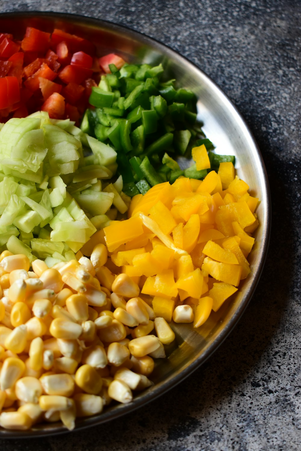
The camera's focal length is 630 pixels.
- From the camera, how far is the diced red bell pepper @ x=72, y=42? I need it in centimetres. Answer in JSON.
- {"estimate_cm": 25.7}
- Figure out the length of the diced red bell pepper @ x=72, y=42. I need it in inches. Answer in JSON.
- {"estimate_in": 0.7}
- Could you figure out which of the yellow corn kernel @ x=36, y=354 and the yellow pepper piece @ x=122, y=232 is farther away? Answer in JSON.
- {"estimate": "yellow pepper piece"}
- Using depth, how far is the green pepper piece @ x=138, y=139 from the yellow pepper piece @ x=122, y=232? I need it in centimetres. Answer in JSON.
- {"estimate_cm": 4.4}
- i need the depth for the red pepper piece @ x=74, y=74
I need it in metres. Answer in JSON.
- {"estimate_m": 0.252}
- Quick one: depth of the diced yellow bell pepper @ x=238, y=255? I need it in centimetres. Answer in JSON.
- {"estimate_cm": 21.9}
